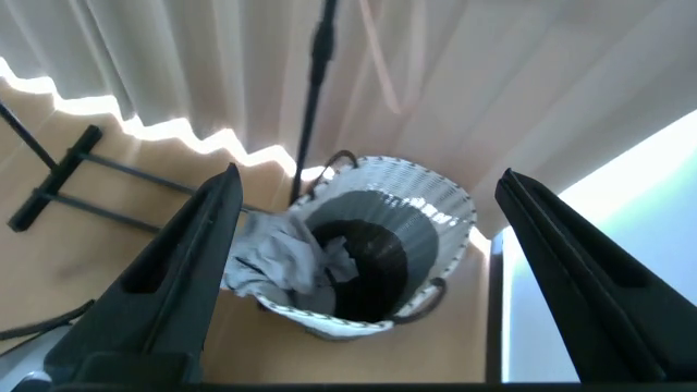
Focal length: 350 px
Please compare the spot at pixel (357, 224) and the spot at pixel (230, 60) and say which is nearer to the camera. Format: JSON Answer: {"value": "spot at pixel (230, 60)"}
Please compare the spot at pixel (257, 139) and the spot at pixel (313, 375) and say which is nearer to the camera. Format: JSON Answer: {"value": "spot at pixel (313, 375)"}
In the actual world, the spot at pixel (230, 60) is how far from the spot at pixel (313, 375)? In cm, please. Format: JSON Answer: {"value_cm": 87.6}
